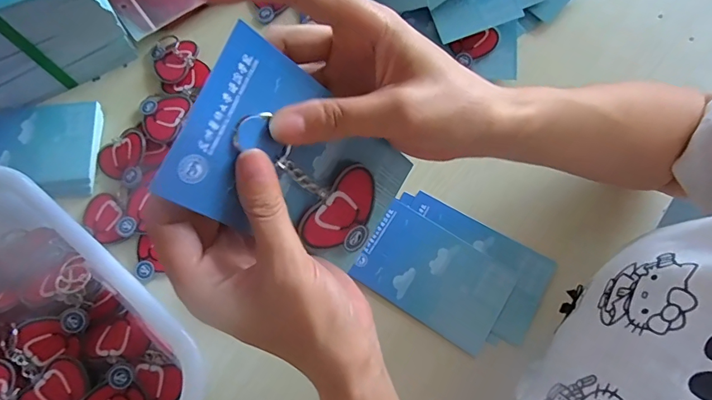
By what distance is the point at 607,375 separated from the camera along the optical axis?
9.20 inches

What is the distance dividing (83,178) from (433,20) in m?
0.365

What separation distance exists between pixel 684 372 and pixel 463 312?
0.587 ft

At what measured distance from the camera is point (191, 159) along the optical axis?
0.176 meters

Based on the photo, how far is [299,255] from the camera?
0.621 feet

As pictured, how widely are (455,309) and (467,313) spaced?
11 mm

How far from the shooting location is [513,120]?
222mm

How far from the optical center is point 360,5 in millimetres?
194

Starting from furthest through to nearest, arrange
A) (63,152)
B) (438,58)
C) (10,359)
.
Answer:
(63,152) > (10,359) > (438,58)

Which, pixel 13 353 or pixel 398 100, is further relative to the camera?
pixel 13 353

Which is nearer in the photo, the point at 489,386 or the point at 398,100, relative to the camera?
the point at 398,100

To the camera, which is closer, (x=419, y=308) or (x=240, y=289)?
(x=240, y=289)

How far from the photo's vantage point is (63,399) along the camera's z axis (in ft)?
1.048

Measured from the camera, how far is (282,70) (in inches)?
7.66

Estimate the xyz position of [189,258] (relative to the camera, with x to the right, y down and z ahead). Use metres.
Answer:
(-0.073, 0.026, 0.189)

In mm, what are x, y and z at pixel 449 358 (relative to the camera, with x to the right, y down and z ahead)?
(77, 131, 354)

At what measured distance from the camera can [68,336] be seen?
1.068ft

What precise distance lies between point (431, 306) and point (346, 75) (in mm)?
226

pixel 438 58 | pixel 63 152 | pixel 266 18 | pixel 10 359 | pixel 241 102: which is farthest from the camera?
pixel 266 18

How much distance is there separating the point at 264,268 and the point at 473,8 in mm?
359

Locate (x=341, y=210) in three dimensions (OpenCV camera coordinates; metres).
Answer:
(-0.008, 0.006, 0.234)

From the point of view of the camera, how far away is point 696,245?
0.236 m

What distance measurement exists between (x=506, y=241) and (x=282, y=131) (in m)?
0.262
